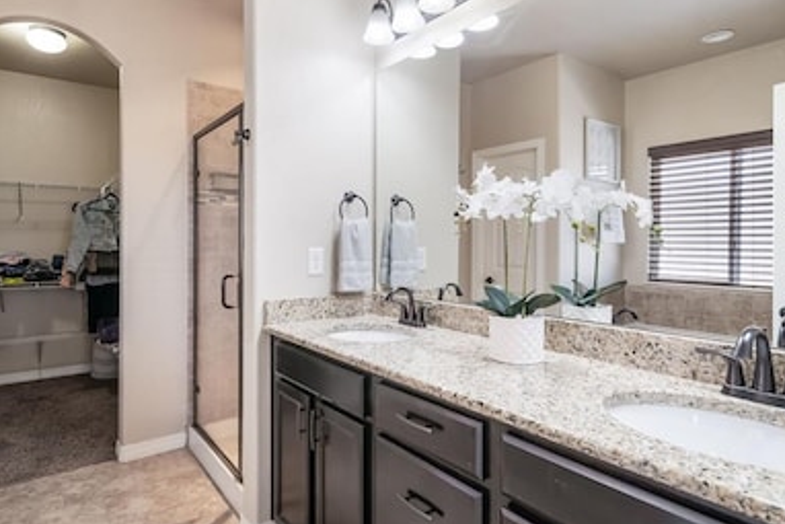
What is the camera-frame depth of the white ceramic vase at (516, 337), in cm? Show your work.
Edge pixels: (487, 340), (545, 340)
Physical size across the view: about 17.0 cm
Apparent size = 545 - 487 = 58 px
Focal length: about 500 px
Distance from the camera = focal length * physical size / apparent size = 500 * 17.0 / 58 = 146.6 cm
